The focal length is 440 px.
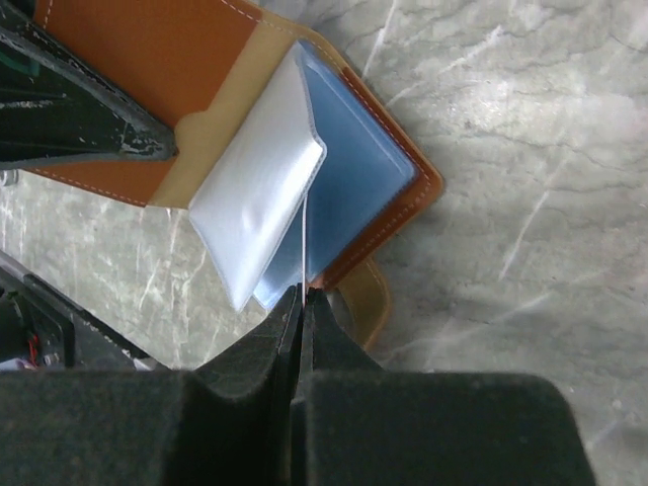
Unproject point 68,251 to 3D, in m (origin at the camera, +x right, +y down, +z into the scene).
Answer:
(-0.214, 0.007, 0.365)

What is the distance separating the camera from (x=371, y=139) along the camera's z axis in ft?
0.486

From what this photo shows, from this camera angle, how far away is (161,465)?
3.0cm

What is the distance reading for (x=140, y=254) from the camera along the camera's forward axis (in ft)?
0.946

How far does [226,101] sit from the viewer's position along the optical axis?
166 mm

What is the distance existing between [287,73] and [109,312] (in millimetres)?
256

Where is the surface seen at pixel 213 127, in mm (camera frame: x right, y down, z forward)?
(-44, -46, 173)

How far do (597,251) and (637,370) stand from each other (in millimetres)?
35

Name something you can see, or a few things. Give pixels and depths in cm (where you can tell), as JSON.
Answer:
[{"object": "clear sleeve", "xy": [255, 217]}, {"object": "card", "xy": [303, 244], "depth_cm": 16.5}]

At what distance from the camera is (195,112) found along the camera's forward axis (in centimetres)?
16.6

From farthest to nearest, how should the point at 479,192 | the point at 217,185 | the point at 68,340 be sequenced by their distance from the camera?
the point at 68,340, the point at 217,185, the point at 479,192

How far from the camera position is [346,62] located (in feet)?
0.539

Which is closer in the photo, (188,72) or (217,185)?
(188,72)

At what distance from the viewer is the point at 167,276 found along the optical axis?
0.270 meters

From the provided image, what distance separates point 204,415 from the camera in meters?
0.039

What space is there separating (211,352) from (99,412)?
0.234m

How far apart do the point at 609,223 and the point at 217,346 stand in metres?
0.201

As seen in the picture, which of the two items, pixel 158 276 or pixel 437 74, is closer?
pixel 437 74
